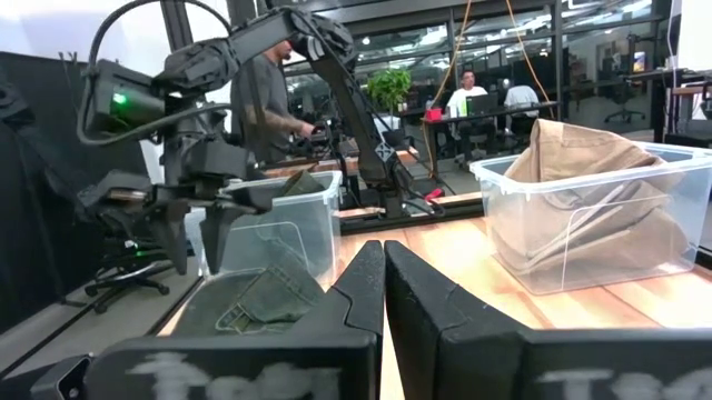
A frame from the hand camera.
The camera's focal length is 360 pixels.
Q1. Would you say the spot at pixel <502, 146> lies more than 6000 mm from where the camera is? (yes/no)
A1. no

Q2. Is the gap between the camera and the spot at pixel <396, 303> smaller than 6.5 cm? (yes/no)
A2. no

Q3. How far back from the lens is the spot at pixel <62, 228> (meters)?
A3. 2.596 m

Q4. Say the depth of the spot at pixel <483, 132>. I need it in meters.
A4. 3.662 m

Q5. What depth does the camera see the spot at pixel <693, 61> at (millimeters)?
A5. 3250 mm

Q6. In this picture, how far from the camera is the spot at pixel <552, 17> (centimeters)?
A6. 381.7 cm

